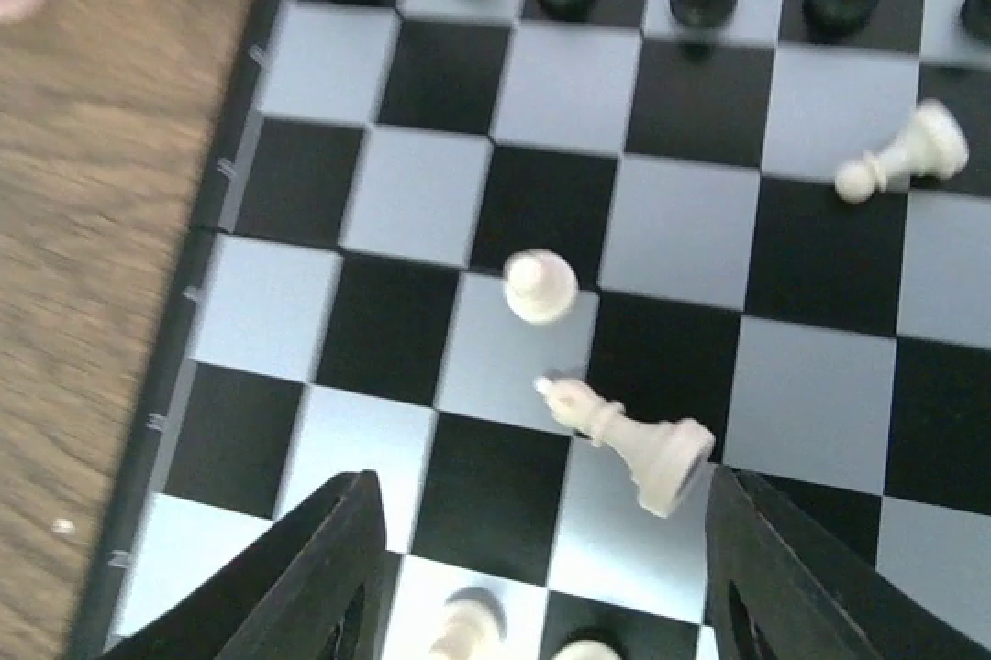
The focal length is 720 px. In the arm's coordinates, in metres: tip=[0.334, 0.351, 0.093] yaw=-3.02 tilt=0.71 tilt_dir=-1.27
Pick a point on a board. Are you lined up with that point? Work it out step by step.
Board: at (685, 228)
Going straight down, the gripper lands at: (587, 489)
Offset right in the picture ≈ 0.023 m
Offset up in the picture ≈ 0.057 m
Picture right, in the arm's axes = (cos(yaw), sin(yaw)) = (cos(-3.02), sin(-3.02)) = (-0.993, -0.121)
Picture up, in the arm's axes = (-sin(yaw), cos(yaw)) = (0.121, -0.993)
Move = offset right × picture right + offset up × picture up = 0.023 × (-0.993, -0.121) + 0.057 × (0.121, -0.993) = (-0.016, -0.059) m
New position = tip + move = (0.334, 0.351) + (-0.016, -0.059) = (0.318, 0.292) m
Length of the move = √((-0.016)² + (-0.059)²) = 0.061 m
Lined up (within 0.02 m)? 0.061 ≥ 0.02, so no
